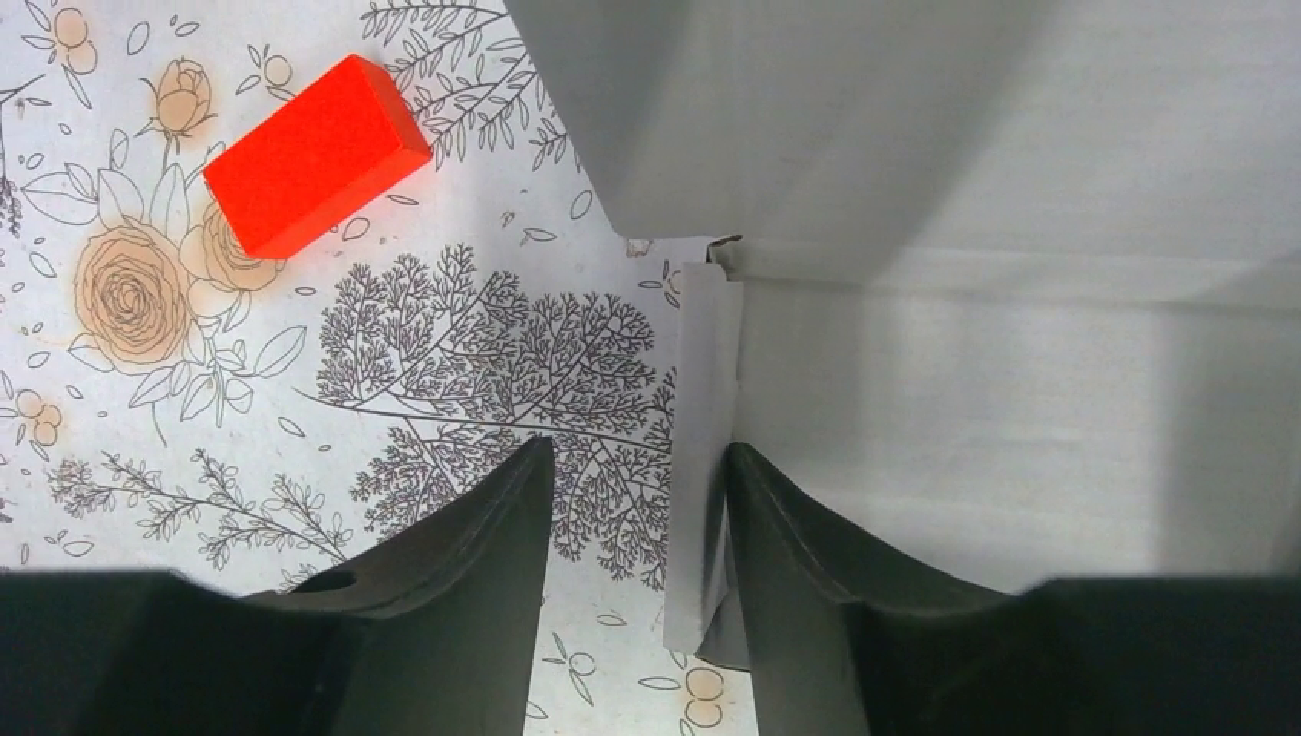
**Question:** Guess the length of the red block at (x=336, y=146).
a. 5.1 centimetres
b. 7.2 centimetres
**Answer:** a

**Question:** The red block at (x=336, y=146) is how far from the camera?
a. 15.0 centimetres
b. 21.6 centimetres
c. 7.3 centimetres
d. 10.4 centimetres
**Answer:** a

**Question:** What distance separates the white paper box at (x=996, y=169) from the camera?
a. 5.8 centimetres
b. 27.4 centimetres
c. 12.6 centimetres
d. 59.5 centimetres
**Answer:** c

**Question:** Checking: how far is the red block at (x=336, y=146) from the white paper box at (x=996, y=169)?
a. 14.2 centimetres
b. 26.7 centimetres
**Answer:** a

